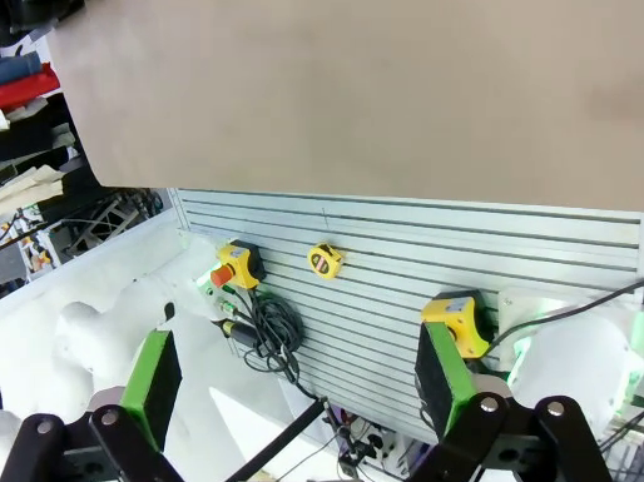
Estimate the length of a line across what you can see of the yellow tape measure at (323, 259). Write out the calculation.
Real size ≈ 5.7 cm
Edge pixels: (312, 248), (336, 272)
Size in the image = √((336 - 312)² + (272 - 248)²) = 34 px
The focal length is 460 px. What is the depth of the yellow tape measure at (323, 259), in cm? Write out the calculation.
Distance = focal length · real size / size in the image = 460 · 5.7 / 34 = 77.1 cm
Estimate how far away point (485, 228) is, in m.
0.53
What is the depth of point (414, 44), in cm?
35.0
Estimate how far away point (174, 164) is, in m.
0.73
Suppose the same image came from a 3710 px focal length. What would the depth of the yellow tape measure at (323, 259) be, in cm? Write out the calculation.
Distance = focal length · real size / size in the image = 3710 · 5.7 / 34 = 622.0 cm
